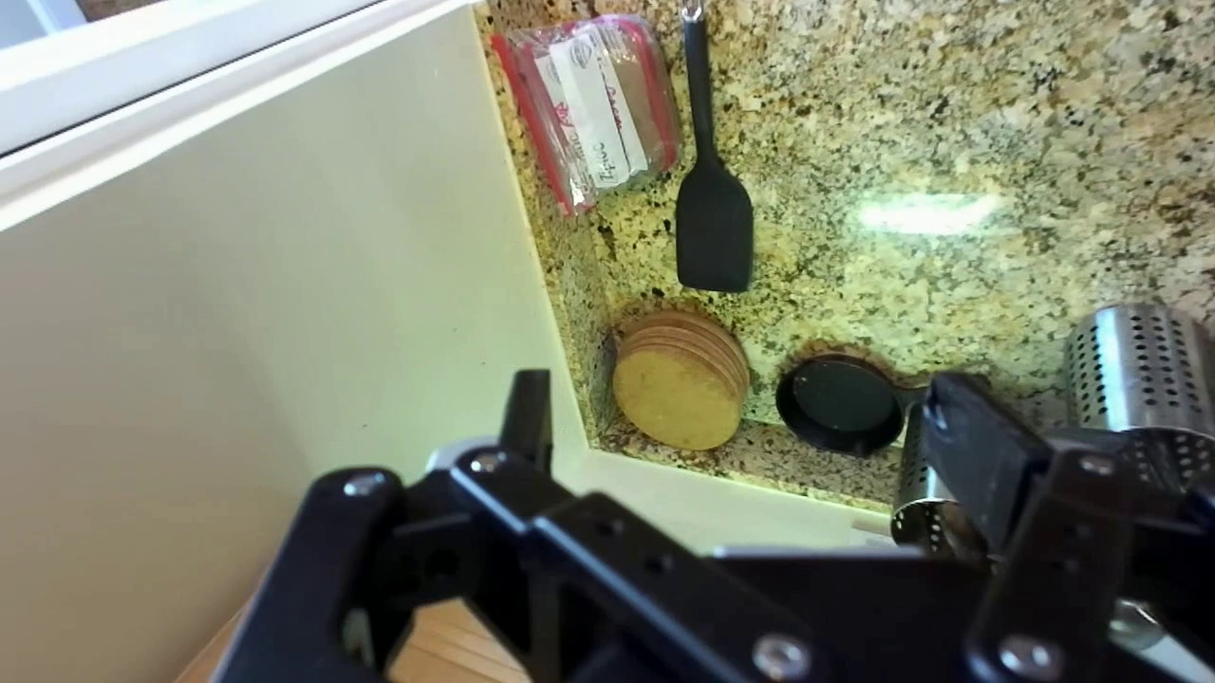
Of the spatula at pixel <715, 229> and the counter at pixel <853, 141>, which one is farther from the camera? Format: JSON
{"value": "spatula"}
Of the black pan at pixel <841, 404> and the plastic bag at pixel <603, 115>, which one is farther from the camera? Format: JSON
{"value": "black pan"}
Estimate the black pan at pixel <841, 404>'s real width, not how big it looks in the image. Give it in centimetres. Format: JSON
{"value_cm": 16.2}
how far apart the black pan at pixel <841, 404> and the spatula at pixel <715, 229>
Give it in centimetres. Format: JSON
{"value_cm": 29.3}
